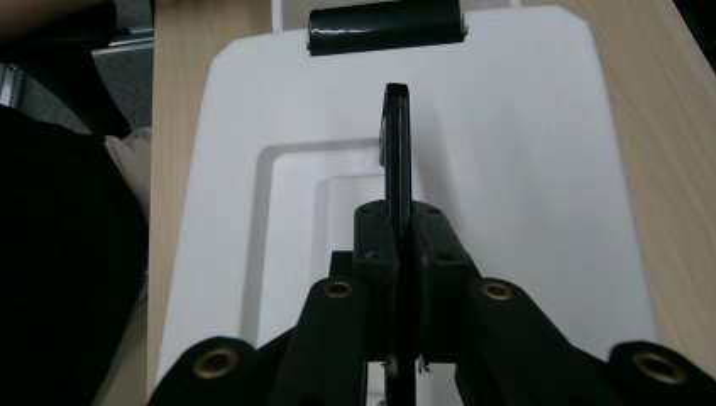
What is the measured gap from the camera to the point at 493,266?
10.9 centimetres

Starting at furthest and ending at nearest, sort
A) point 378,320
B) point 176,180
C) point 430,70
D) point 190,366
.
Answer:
point 176,180
point 430,70
point 378,320
point 190,366

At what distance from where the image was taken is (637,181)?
1.162 ft

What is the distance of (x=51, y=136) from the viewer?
441 mm

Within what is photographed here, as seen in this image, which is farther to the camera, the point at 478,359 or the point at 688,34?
the point at 688,34

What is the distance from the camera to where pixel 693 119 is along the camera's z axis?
37.3 centimetres

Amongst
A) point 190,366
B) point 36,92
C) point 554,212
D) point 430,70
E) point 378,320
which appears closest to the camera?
point 190,366

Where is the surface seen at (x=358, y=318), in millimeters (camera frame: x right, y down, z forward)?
(0, 20, 62)

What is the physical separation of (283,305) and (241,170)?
6.1 centimetres

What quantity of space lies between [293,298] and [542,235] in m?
0.08

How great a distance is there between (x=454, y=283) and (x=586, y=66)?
0.10 meters

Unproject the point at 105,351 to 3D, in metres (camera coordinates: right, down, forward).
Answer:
(-0.266, 0.156, 0.386)

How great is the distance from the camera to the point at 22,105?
1.18m

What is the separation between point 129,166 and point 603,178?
0.52 metres

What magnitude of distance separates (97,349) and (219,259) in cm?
35.3

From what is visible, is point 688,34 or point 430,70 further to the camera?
point 688,34

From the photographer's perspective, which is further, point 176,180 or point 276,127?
point 176,180

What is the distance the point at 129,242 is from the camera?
0.42 meters

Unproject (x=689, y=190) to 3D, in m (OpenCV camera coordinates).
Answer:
(0.318, -0.012, 0.350)

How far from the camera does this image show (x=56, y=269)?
0.37 meters

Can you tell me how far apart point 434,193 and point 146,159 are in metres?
0.46

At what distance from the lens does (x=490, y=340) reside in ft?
0.19

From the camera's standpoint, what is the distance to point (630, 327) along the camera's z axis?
0.301ft
